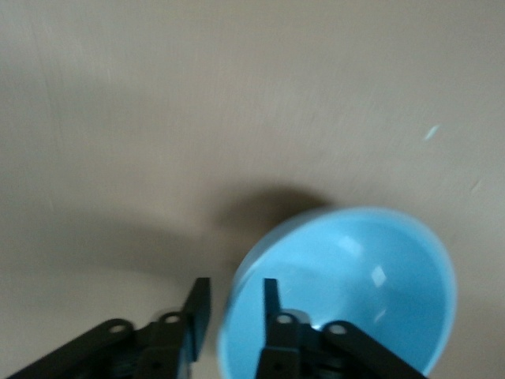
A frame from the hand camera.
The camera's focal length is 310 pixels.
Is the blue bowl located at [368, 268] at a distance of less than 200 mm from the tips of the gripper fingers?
yes
